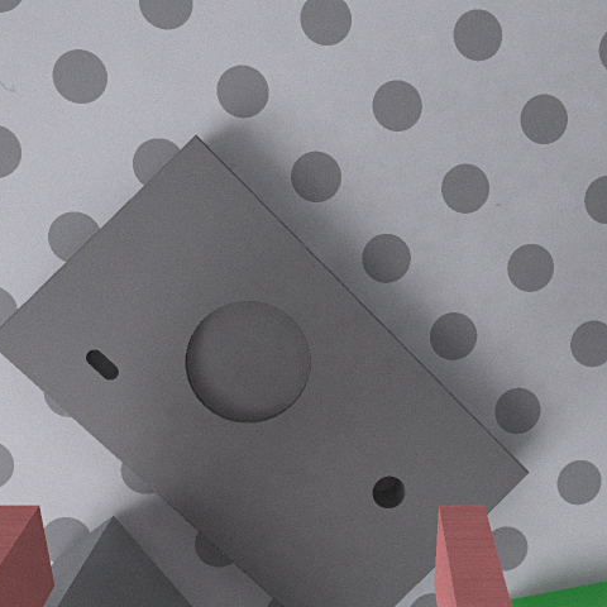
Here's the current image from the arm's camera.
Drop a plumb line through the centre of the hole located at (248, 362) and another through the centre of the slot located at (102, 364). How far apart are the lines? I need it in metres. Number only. 0.040
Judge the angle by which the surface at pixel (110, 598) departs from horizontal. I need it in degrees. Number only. 90
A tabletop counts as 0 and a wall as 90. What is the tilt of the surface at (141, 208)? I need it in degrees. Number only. 0
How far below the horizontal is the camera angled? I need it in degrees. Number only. 84
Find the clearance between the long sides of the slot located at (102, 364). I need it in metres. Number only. 0.005
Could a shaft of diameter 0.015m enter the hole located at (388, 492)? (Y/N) N
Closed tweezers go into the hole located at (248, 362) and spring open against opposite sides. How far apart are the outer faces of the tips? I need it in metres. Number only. 0.036
